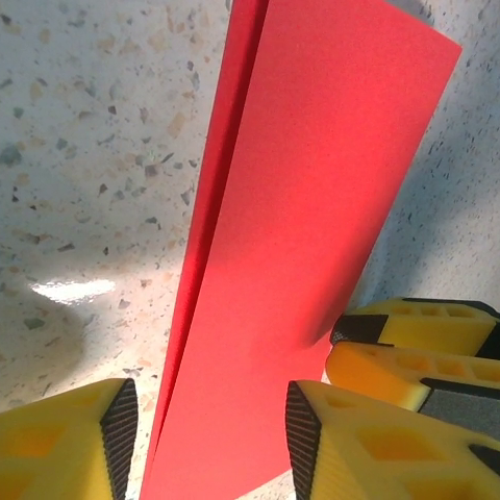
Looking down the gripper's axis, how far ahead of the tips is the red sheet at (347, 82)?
0.064m
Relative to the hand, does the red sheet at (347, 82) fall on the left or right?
right
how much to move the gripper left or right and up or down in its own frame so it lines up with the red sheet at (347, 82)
right 0.040m, up 0.062m
